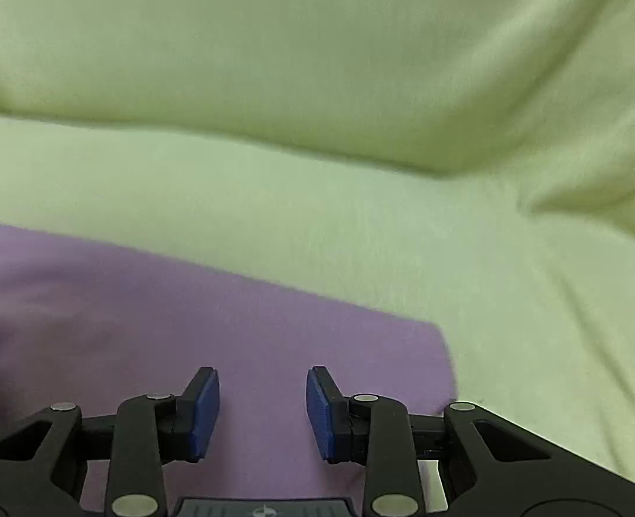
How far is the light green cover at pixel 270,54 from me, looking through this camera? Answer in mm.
441 mm.
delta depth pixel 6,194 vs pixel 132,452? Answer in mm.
338 mm.
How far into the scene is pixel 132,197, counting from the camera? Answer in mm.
419 mm.
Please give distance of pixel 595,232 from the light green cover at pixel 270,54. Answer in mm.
459 mm.
